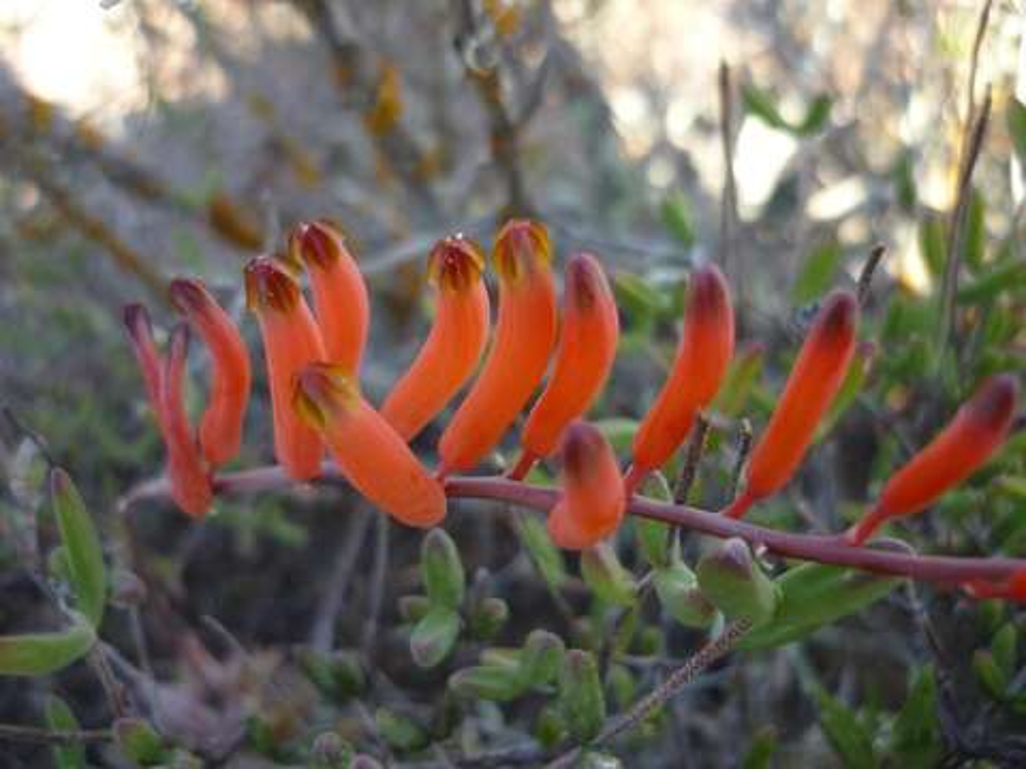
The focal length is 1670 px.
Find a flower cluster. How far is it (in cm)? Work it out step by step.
Location: (509, 387)
Edges: (137, 355), (1003, 432)
Size in the image = sqrt((1003 - 137)^2 + (432 - 355)^2) = 869 px
Real size ≈ 9.9 cm
Distance = focal length * real size / size in the image = 1670 * 9.9 / 869 = 19.0 cm
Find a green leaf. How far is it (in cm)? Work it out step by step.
Location: (80, 547)
Edges: (58, 468), (99, 624)
Size in the image = sqrt((99 - 58)^2 + (624 - 468)^2) = 161 px
Real size ≈ 2.0 cm
Distance = focal length * real size / size in the image = 1670 * 2.0 / 161 = 20.7 cm
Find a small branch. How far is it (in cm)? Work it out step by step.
Location: (691, 460)
Edges: (678, 503), (704, 415)
Size in the image = sqrt((704 - 678)^2 + (503 - 415)^2) = 92 px
Real size ≈ 1.0 cm
Distance = focal length * real size / size in the image = 1670 * 1.0 / 92 = 18.2 cm
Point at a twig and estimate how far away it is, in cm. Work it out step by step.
Location: (727, 182)
Edges: (723, 63), (738, 295)
Size in the image = sqrt((738 - 723)^2 + (295 - 63)^2) = 232 px
Real size ≈ 3.8 cm
Distance = focal length * real size / size in the image = 1670 * 3.8 / 232 = 27.4 cm
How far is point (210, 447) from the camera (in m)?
0.208
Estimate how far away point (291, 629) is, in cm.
36.2
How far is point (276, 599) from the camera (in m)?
0.370
